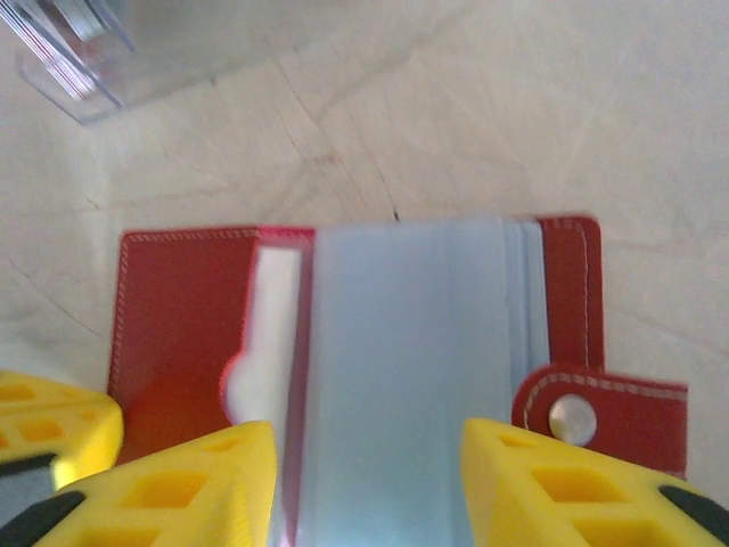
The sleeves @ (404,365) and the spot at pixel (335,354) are 2.2 cm apart.
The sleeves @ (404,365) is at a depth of 13.4 cm.
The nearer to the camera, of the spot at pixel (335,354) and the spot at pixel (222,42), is the spot at pixel (335,354).
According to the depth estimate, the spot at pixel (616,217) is 12.8 cm from the camera.
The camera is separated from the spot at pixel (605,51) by 13.7 cm.
